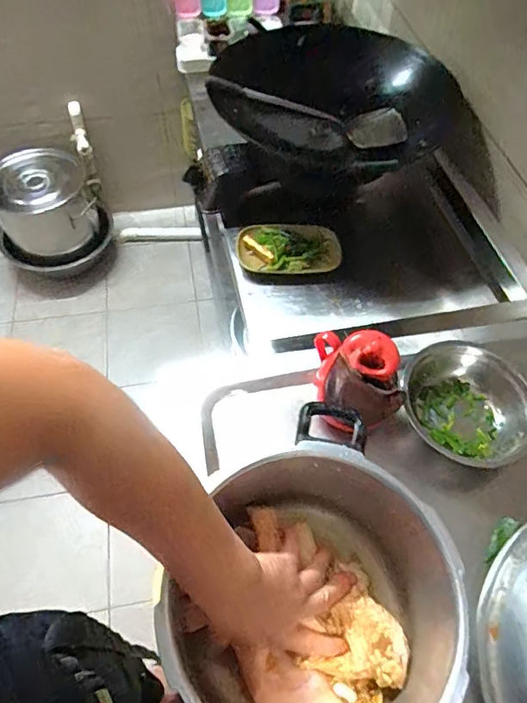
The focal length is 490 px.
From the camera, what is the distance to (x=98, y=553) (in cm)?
132.6

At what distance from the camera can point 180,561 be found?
1.210 ft

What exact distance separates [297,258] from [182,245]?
1.078 m

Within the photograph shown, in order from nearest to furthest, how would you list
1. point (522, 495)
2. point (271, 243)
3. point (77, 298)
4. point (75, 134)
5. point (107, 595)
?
point (522, 495) < point (271, 243) < point (107, 595) < point (75, 134) < point (77, 298)

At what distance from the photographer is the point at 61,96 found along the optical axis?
181.8 cm

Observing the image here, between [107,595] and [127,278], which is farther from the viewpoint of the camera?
[127,278]

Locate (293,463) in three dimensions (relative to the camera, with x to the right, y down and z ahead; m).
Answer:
(0.028, 0.105, 0.466)

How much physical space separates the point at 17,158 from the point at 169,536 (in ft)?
5.629

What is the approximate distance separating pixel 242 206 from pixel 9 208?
1012mm

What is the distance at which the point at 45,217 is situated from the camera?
5.382 feet

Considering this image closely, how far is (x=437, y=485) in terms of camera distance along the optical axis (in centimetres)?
62.1

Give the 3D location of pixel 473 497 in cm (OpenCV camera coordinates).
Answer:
(25.8, 17.9, 60.7)

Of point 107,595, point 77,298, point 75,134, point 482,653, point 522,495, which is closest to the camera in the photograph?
point 482,653

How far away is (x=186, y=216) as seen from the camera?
1955mm

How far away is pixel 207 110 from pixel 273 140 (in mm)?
320

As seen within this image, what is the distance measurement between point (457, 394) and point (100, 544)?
3.534ft

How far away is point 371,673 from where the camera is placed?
45.2 centimetres

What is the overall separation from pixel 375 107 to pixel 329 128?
10.6 centimetres

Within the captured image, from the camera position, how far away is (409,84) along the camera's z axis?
961 millimetres

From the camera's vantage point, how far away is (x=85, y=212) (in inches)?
64.77

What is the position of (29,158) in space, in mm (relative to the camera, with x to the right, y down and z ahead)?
(-785, -649, 1658)

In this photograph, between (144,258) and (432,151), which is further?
(144,258)

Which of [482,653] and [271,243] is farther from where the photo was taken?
[271,243]
